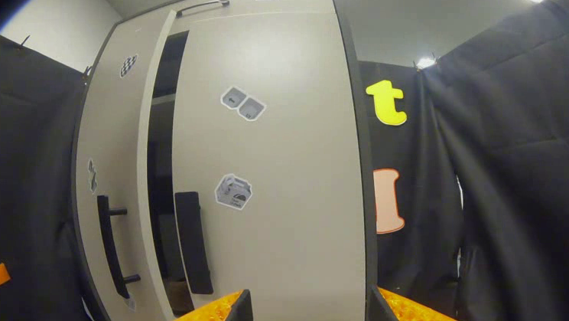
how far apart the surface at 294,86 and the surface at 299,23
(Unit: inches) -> Estimated: 5.8 inches.
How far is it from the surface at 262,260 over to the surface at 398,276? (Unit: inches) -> Estimated: 38.2 inches.
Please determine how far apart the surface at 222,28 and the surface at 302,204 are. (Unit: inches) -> That's roughly 13.2 inches.
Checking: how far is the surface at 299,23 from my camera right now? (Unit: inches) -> About 13.6 inches from the camera.
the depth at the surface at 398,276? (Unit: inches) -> About 36.4 inches from the camera.
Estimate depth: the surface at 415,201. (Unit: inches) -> Maybe 39.8 inches.
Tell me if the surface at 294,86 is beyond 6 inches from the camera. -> yes
